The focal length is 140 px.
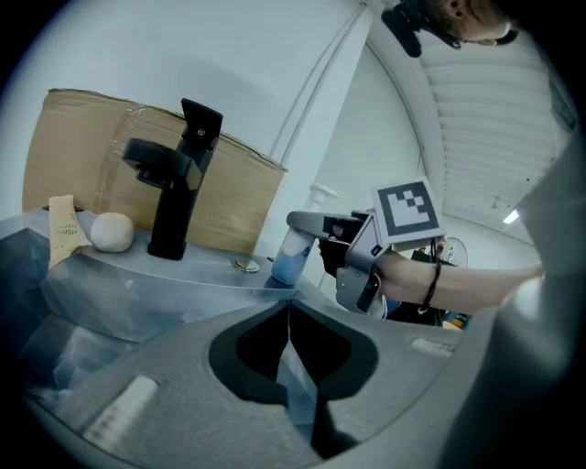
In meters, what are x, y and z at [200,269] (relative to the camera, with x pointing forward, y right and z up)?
(0.158, -0.117, -0.047)

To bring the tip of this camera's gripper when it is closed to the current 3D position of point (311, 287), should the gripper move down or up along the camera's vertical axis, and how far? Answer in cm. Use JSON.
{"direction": "down", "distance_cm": 4.6}

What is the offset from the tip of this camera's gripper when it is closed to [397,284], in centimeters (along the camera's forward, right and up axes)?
(1.1, 10.5, -0.1)

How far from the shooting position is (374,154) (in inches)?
29.98

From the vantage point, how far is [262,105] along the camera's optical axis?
0.239 metres

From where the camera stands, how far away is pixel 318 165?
327mm

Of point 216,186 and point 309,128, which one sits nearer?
point 216,186

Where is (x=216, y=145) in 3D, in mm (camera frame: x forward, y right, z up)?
(154, -100, 118)

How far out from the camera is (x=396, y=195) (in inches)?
4.65

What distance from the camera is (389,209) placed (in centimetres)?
11.8

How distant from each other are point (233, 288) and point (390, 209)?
193 mm

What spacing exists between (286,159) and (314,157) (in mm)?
79

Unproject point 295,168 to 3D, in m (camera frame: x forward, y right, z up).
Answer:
(0.298, 0.009, 0.149)

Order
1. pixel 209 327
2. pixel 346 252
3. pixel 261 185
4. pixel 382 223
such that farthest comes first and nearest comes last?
1. pixel 261 185
2. pixel 346 252
3. pixel 382 223
4. pixel 209 327

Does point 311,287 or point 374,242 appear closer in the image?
point 374,242

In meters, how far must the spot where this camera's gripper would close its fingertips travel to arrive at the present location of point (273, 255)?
0.223

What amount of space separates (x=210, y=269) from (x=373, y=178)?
1.012m

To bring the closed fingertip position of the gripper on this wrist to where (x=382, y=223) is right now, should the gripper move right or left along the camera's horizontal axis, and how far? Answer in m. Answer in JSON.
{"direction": "right", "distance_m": 0.079}

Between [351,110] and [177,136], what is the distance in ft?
2.759

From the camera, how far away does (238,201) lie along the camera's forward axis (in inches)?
9.57

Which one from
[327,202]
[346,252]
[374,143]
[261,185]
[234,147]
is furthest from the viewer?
[374,143]

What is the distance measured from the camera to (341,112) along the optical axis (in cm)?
54.7

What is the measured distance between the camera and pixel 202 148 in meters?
0.132

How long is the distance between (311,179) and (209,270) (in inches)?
11.61

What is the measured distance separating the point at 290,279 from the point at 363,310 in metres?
0.117

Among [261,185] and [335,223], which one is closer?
[335,223]

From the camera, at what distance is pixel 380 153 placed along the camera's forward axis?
31.37 inches
